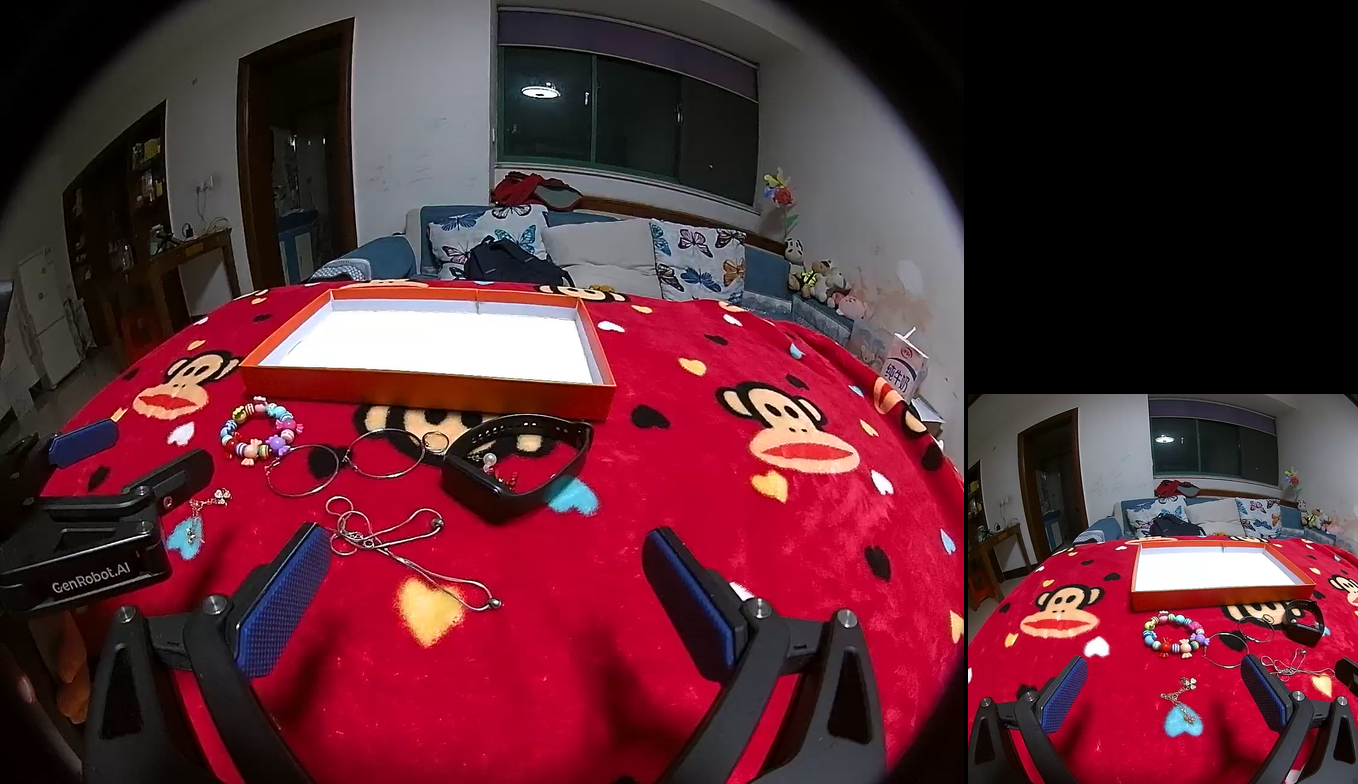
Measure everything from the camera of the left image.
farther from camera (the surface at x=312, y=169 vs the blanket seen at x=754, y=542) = The surface at x=312, y=169.
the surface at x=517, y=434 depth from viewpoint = 10 inches.
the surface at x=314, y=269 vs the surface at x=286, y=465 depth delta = 117 inches.
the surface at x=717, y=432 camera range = 10 inches.
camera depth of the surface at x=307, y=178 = 120 inches.
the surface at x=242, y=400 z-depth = 11 inches.
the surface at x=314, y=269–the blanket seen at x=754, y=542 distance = 152 inches.
